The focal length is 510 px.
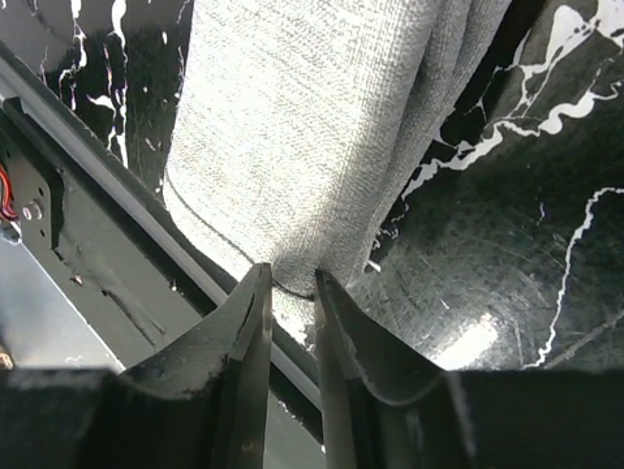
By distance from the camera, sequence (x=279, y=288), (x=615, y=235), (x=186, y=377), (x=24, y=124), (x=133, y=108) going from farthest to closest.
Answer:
1. (x=24, y=124)
2. (x=133, y=108)
3. (x=279, y=288)
4. (x=615, y=235)
5. (x=186, y=377)

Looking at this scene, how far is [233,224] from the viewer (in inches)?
6.33

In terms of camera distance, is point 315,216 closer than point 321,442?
Yes

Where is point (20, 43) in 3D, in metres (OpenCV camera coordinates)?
(-0.165, -0.108, 0.277)

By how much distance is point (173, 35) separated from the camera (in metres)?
0.194

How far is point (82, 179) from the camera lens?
0.295 m

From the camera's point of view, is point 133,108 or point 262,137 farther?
point 133,108

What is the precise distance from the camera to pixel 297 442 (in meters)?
0.254

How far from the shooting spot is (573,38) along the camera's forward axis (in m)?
0.113

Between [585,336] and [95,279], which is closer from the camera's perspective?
[585,336]

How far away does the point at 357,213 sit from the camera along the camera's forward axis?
13.5 cm

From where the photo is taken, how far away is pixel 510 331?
0.507 feet

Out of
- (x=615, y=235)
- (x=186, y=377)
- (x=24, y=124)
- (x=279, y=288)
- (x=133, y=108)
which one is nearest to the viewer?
(x=186, y=377)

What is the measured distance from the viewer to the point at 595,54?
112mm

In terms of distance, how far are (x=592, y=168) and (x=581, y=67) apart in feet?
0.079

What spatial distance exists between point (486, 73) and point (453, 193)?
0.114ft

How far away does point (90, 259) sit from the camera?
1.066ft

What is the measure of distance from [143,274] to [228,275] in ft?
0.219

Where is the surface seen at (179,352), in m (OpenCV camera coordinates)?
(-0.023, 0.020, 0.086)

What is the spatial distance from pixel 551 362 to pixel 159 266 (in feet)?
0.650

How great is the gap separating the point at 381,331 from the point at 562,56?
76 millimetres

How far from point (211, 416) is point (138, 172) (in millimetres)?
221

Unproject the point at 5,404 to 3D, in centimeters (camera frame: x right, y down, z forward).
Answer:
(-2.0, 1.1, 3.2)
